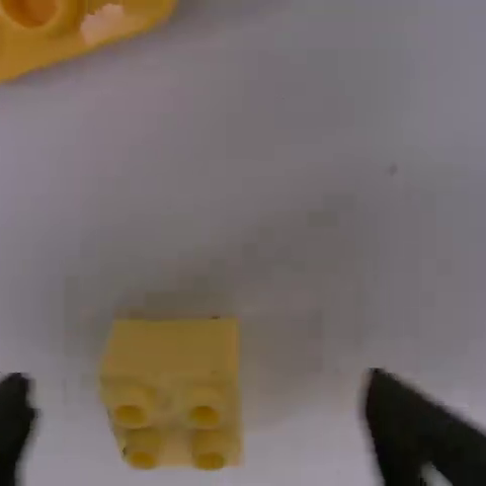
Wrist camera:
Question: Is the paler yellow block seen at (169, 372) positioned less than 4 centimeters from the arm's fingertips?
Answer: yes

